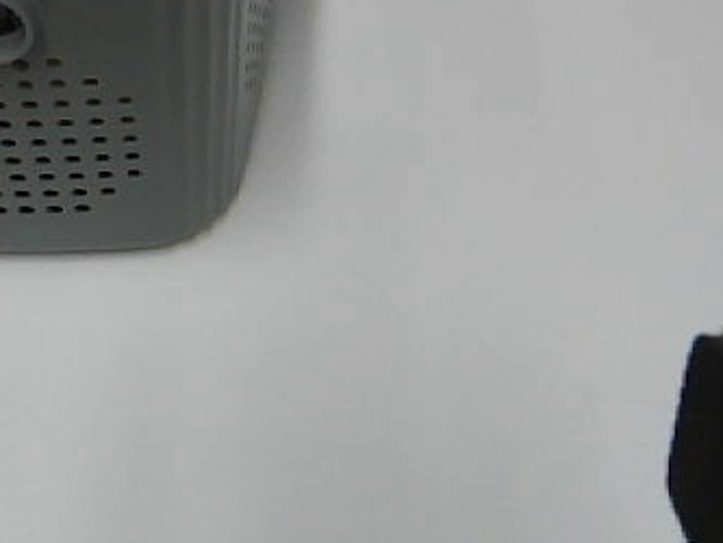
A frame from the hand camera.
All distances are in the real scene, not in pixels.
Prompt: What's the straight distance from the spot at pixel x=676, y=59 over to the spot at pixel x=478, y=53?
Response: 9.1 cm

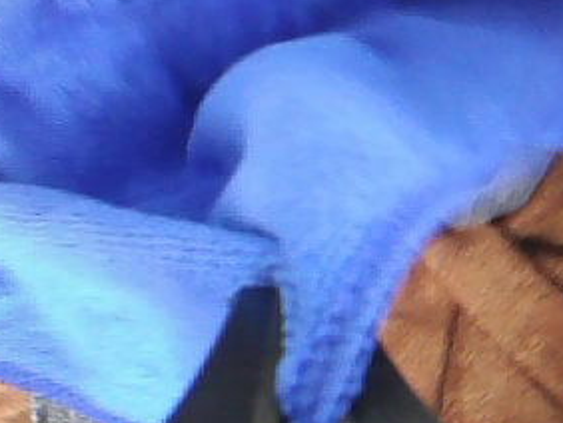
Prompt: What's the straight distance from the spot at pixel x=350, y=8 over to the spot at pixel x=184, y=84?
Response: 4.9 cm

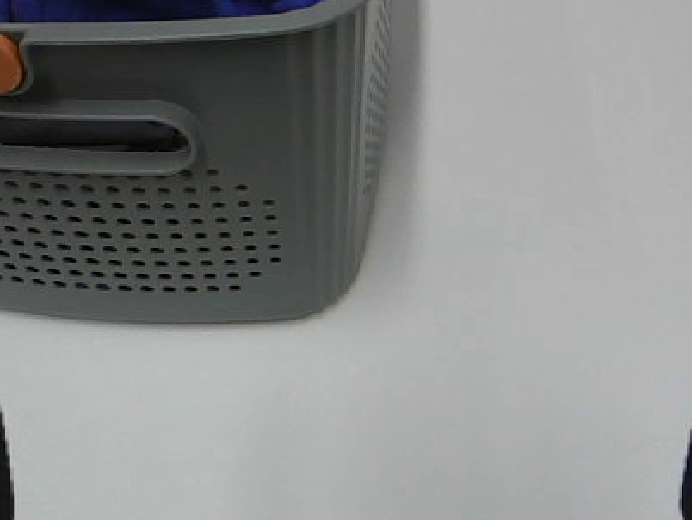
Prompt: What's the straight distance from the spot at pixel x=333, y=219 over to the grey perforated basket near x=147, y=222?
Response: 8.0 cm

